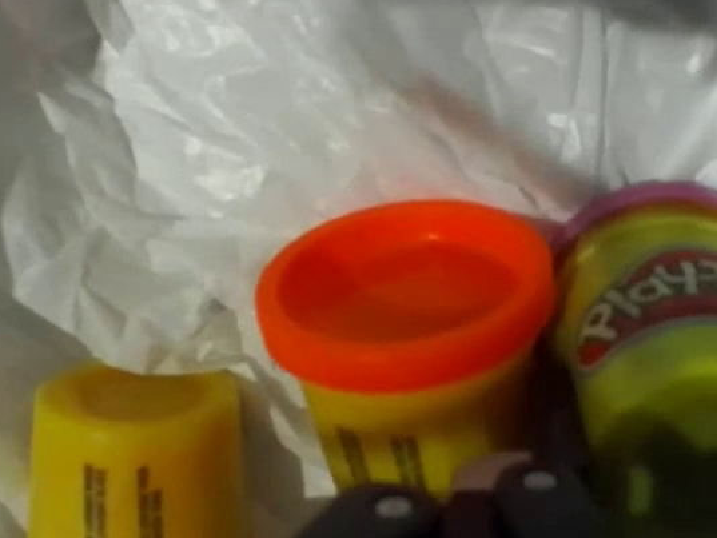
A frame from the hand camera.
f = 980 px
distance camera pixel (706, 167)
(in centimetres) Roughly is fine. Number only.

17

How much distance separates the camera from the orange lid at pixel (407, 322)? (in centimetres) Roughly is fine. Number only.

16

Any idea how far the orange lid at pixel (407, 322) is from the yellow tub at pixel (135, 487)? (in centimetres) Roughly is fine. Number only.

6

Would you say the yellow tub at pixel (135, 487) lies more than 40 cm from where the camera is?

no

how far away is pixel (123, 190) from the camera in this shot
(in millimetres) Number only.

196

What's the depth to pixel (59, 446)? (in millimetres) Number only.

189

